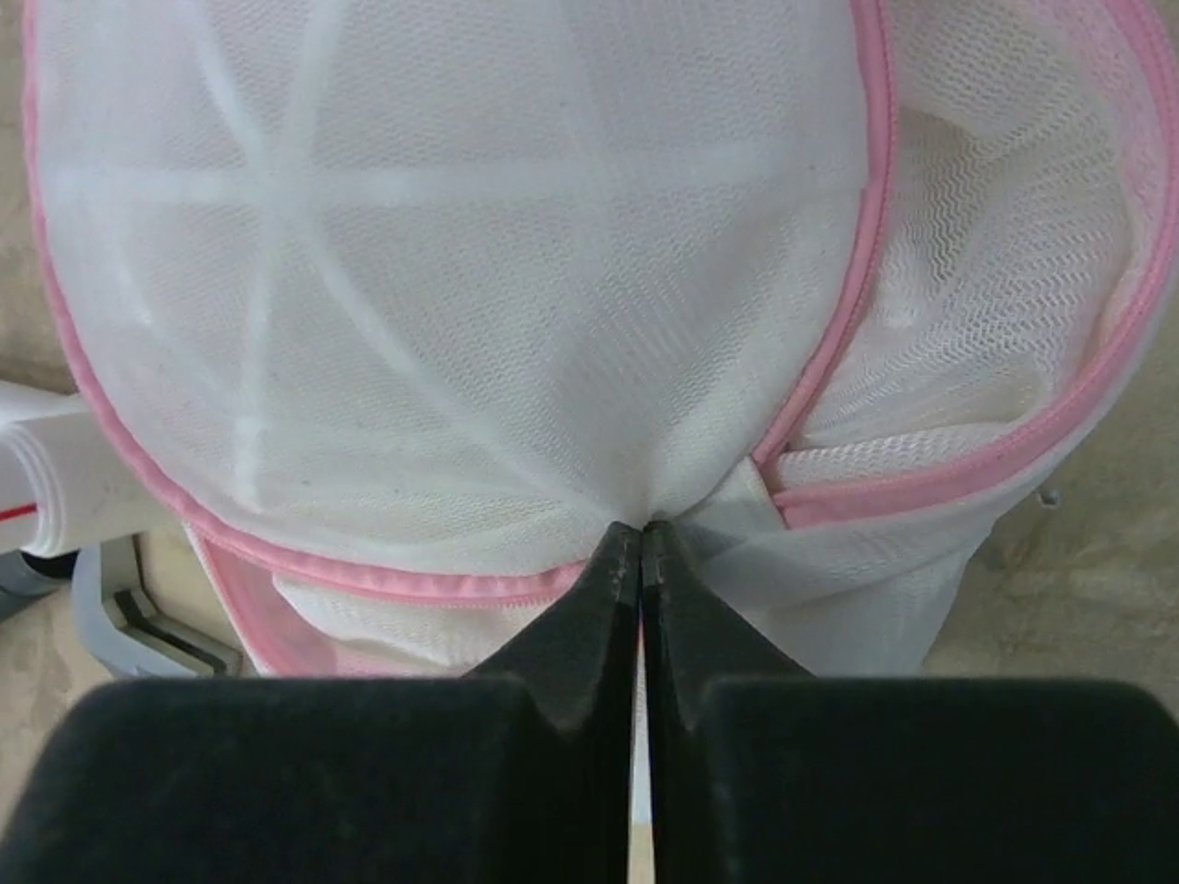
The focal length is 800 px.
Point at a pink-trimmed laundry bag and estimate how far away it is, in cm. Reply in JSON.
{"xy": [522, 271], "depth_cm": 11.7}
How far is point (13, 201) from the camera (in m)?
0.253
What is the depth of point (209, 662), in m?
0.248
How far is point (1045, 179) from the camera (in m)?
0.112
